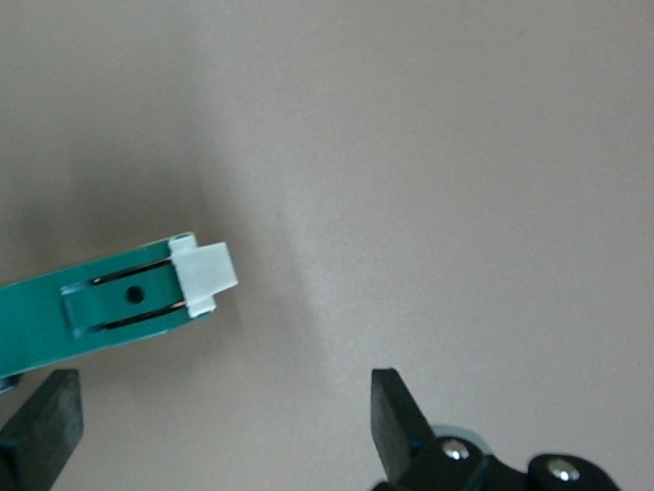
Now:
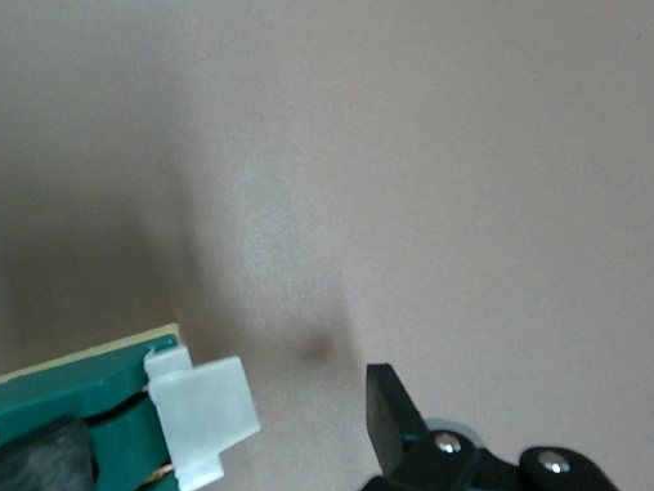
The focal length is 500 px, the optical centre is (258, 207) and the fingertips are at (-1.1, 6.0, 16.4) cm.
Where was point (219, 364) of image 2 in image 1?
[213, 245]
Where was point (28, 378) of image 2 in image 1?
[105, 259]
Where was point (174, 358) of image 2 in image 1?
[186, 241]
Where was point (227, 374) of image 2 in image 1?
[218, 251]
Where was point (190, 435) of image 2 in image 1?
[195, 283]
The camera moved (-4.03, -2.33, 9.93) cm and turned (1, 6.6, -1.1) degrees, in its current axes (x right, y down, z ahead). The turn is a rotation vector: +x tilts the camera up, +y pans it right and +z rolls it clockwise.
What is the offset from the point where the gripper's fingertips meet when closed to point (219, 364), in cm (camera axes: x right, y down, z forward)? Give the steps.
In image 1: (213, 245)
Lens distortion: small
With the camera's turn undone = (213, 245) rotated by (-1, -6.6, 1.1) degrees = (153, 253)
Disparity in y = 253 − 364 = -111 px
Pixels from centre = 253 − 207 = 46 px
Depth = (focal length × move down − pixels from centre × move ahead) / disparity = (500 × (-2.33) − 46 × 9.93) / (-111) = (-1165 − 456.78) / (-111) = -1621.78 / (-111) = 14.6 cm
Right of the camera = (x − centre x) × depth / focal length = (219 − 258) × 14.6 / 500 = -1.1 cm
Down from the camera = (y − centre y) × depth / focal length = (364 − 207) × 14.6 / 500 = 4.6 cm
Offset = (right, down, depth) − fingertips = (-1.1, 4.6, 14.6) − (-1.1, 6.0, 16.4) = (0.0, -1.4, -1.8) cm
If I closed now, would that point be between the fingertips? maybe
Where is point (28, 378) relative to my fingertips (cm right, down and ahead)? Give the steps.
In image 1: (105, 259)
Lens distortion: small
With the camera's turn undone = (105, 259) rotated by (-1, -6.6, 1.1) degrees = (38, 267)
Disparity in y = 267 − 378 = -111 px
Pixels from centre = 267 − 207 = 60 px
Depth = (focal length × move down − pixels from centre × move ahead) / disparity = (500 × (-2.33) − 60 × 9.93) / (-111) = (-1165 − 595.8) / (-111) = -1760.8 / (-111) = 15.9 cm
Right of the camera = (x − centre x) × depth / focal length = (28 − 258) × 15.9 / 500 = -7.3 cm
Down from the camera = (y − centre y) × depth / focal length = (378 − 207) × 15.9 / 500 = 5.4 cm
Offset = (right, down, depth) − fingertips = (-7.3, 5.4, 15.9) − (-1.1, 6.0, 16.4) = (-6.2, -0.6, -0.5) cm
If I closed now, would that point be between the fingertips? no
